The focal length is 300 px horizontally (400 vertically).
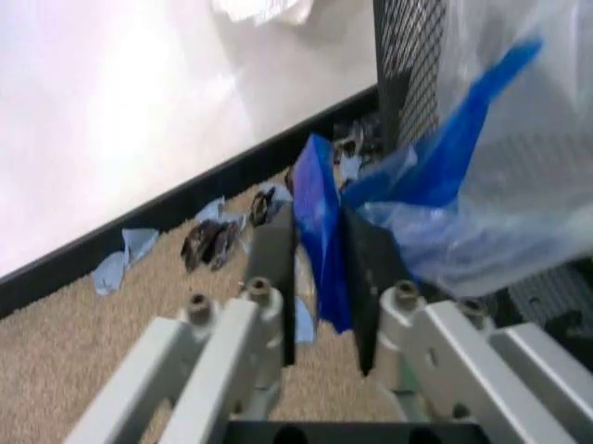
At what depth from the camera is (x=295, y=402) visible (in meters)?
0.296

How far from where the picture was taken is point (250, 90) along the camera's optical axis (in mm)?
434

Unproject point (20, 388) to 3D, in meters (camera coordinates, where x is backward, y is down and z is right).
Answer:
(-0.376, 0.155, -0.350)

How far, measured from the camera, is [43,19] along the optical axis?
0.322 meters

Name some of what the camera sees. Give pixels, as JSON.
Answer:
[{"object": "garbage bag", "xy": [501, 203]}]

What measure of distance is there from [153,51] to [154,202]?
167mm

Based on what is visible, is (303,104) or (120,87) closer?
(120,87)

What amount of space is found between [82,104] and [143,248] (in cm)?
17.4

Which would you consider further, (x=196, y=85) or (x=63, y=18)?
(x=196, y=85)

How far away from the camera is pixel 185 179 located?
0.463 metres

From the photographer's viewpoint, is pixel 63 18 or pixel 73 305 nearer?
pixel 63 18

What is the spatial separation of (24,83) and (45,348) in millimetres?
259

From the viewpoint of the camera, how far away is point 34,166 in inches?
15.07

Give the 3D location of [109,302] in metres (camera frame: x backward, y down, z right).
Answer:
(-0.429, 0.084, -0.269)

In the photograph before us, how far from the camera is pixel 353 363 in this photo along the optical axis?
1.004 ft

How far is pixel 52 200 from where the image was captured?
409mm

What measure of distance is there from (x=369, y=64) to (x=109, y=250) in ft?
1.524

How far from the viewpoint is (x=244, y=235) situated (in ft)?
1.436
